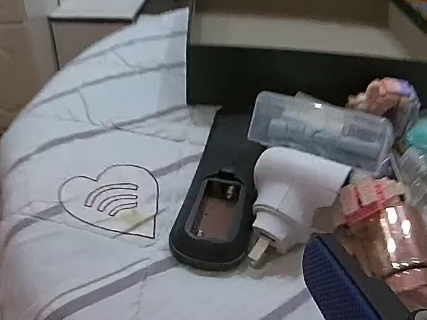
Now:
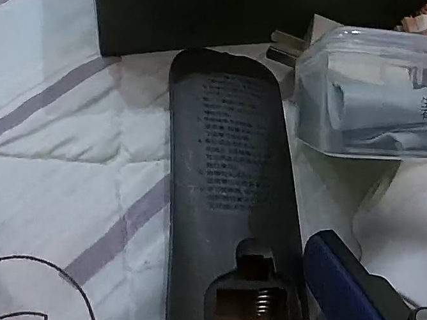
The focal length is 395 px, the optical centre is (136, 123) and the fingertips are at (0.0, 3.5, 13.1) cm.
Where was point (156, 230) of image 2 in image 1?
[193, 166]
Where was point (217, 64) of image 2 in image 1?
[240, 112]
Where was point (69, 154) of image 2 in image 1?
[162, 136]
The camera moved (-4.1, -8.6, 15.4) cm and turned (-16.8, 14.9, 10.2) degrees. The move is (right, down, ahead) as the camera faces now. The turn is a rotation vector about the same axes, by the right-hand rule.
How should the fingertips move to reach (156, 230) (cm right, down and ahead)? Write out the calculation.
Match in image 1: (193, 166)
Lens distortion: small
Without the rotation = (193, 166) rotated by (16.8, -14.9, -10.2) degrees = (86, 48)
Shift in y = 48 - 230 = -182 px
Pixels from centre = 48 - 123 = -75 px
Depth = (focal length * move down - pixels from centre * move ahead) / shift = (395 * (-8.6) - (-75) * 15.4) / (-182) = (-3397 - (-1155)) / (-182) = -2242 / (-182) = 12.3 cm
Right of the camera = (x - centre x) * depth / focal length = (156 - 136) * 12.3 / 395 = 0.6 cm
Down from the camera = (y - centre y) * depth / focal length = (230 - 123) * 12.3 / 395 = 3.3 cm
Offset = (right, down, depth) - fingertips = (0.6, 3.3, 12.3) - (0.0, 3.5, 13.1) = (0.6, -0.2, -0.8) cm
Would closing now pinch that exact spot? yes
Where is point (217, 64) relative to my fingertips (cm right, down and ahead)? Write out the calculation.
Match in image 1: (240, 112)
Lens distortion: small
Without the rotation = (240, 112) rotated by (16.8, -14.9, -10.2) degrees = (123, -16)
Shift in x = 123 - 217 = -94 px
Pixels from centre = 123 - 136 = -13 px
Depth = (focal length * move right - pixels from centre * move ahead) / shift = (395 * (-4.1) - (-13) * 15.4) / (-94) = (-1619.5 - (-200.2)) / (-94) = -1419.3 / (-94) = 15.1 cm
Right of the camera = (x - centre x) * depth / focal length = (217 - 136) * 15.1 / 395 = 3.1 cm
Down from the camera = (y - centre y) * depth / focal length = (64 - 123) * 15.1 / 395 = -2.3 cm
Offset = (right, down, depth) - fingertips = (3.1, -2.3, 15.1) - (0.0, 3.5, 13.1) = (3.1, -5.8, 2.0) cm
Would closing now pinch that exact spot? no
